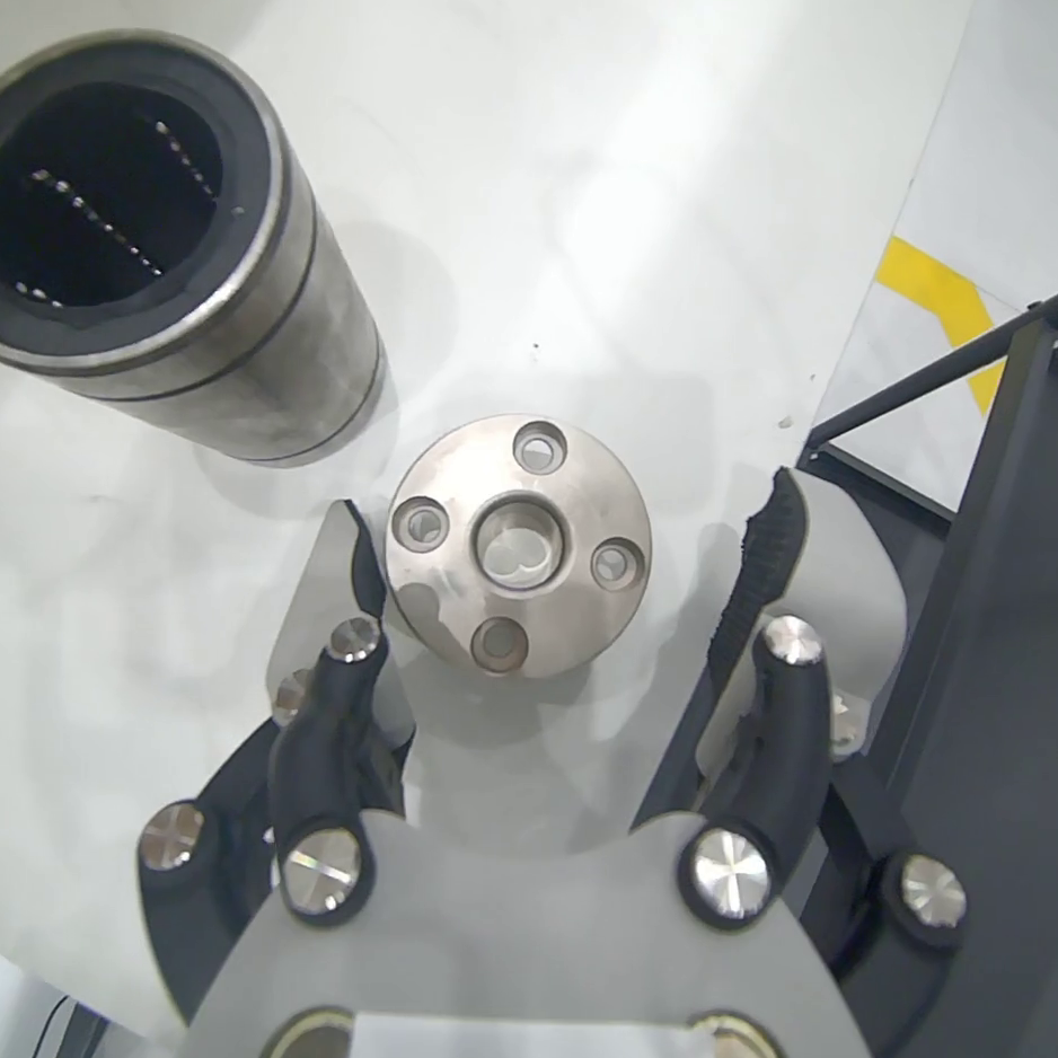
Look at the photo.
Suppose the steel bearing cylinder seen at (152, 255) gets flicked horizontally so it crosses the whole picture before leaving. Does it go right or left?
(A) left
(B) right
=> (B) right
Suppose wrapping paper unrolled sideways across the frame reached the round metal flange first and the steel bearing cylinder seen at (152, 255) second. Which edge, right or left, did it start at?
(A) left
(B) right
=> (B) right
